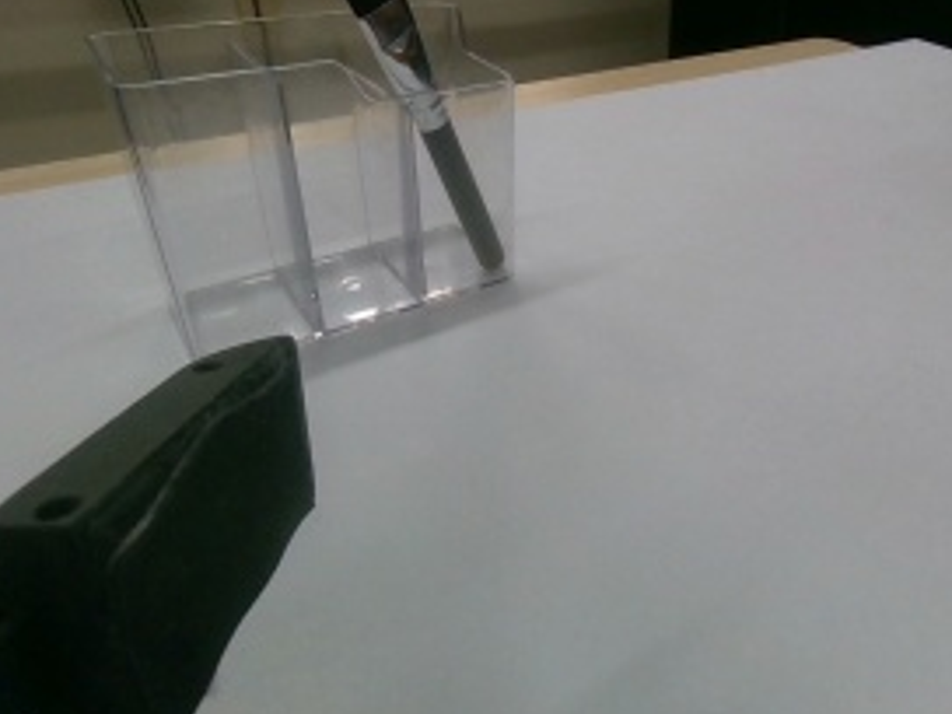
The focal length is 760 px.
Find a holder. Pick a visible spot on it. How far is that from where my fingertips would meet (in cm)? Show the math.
Where the fingertips would meet: at (653, 365), depth ≈ 11.4 cm
Holder: at (313, 239), depth ≈ 25.8 cm
Ahead = object depth − fingertip depth = 25.8 − 11.4 = 14.4 cm
Right of the fingertips ≈ -10.3 cm
Down from the fingertips ≈ -3.3 cm
Total distance = √(ahead² + right² + down²) = √(14.4² + (-10.3)² + (-3.3)²) = 18.0 cm
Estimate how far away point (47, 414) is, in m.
0.242
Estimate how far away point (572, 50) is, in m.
1.851
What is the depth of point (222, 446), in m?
0.073
